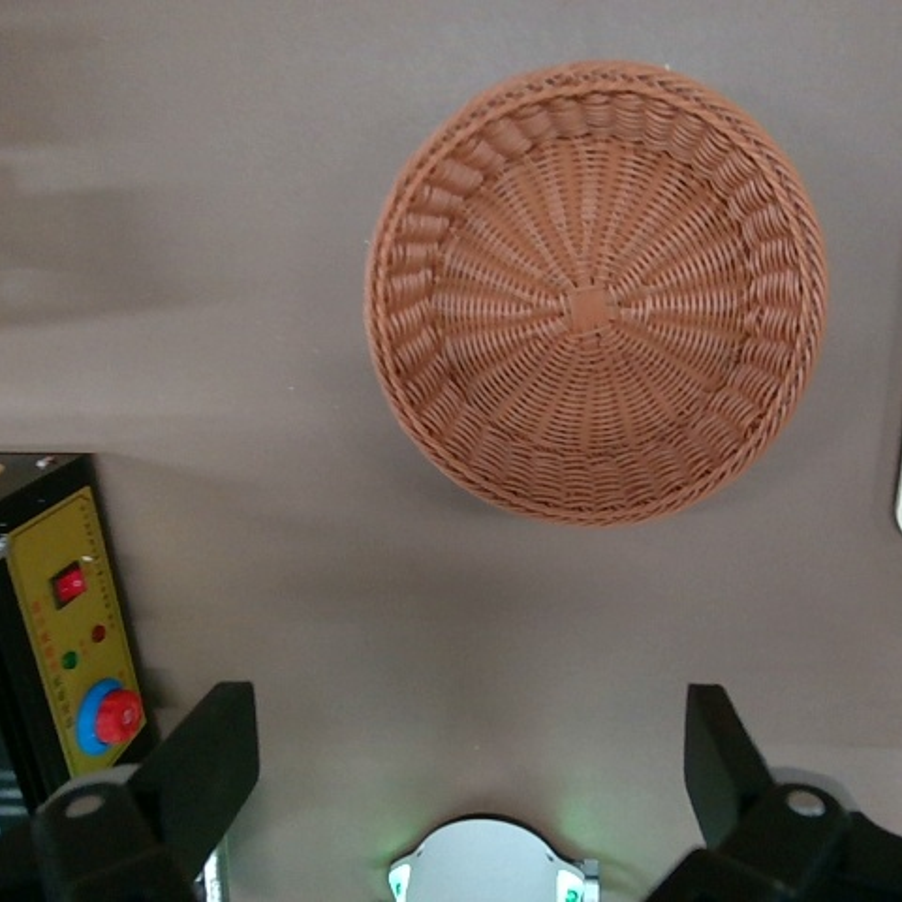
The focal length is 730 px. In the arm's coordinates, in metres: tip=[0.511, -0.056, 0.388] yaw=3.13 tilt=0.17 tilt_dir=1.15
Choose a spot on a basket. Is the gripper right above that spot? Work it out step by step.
Basket: pixel (592, 292)
Where the gripper would land: (547, 366)
Gap right in the picture ~ 0.031 m
Gap up in the picture ~ 0.052 m
Picture right, in the arm's axes = (cos(yaw), sin(yaw)) = (cos(3.13), sin(3.13)) = (-1.000, 0.012)
Picture up, in the arm's axes = (-sin(yaw), cos(yaw)) = (-0.012, -1.000)
Move = gap right * picture right + gap up * picture up = 0.031 * (-1.000, 0.012) + 0.052 * (-0.012, -1.000) = (-0.032, -0.052) m
New position = tip + move = (0.511, -0.056) + (-0.032, -0.052) = (0.479, -0.108) m
Distance to move = sqrt((-0.032)**2 + (-0.052)**2) = 0.061 m
Lined up (within 0.02 m)? 0.061 >= 0.02, so no
